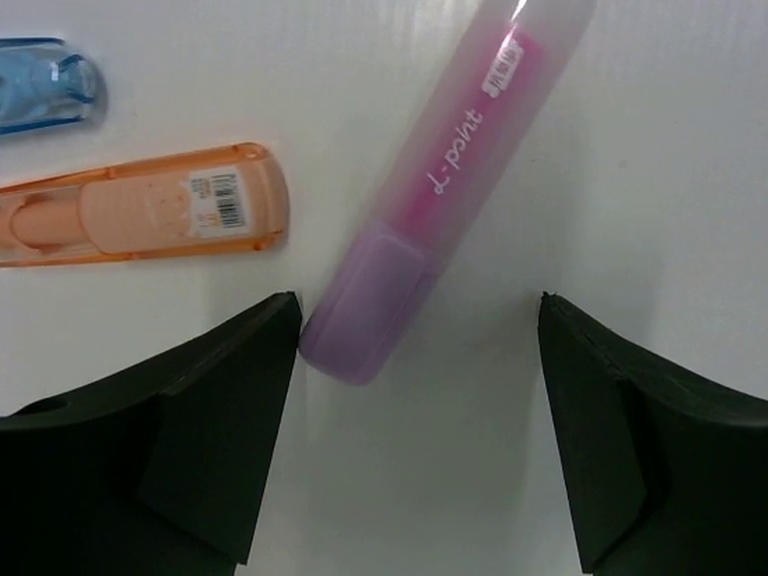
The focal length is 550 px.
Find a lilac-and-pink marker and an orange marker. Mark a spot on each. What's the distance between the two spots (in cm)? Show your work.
Lilac-and-pink marker: pixel (448, 159), depth ≈ 13.1 cm
Orange marker: pixel (130, 203), depth ≈ 13.4 cm
Offset in the image plane ≈ 7.9 cm
Depth offset = 13.4 - 13.1 = 0.3 cm
Straight-line distance = sqrt(offset in the image plane^2 + depth offset^2) = sqrt(7.9^2 + 0.3^2) = 7.9 cm
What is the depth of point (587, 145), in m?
0.137
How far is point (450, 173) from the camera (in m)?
0.132
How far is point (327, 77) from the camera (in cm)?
13.5
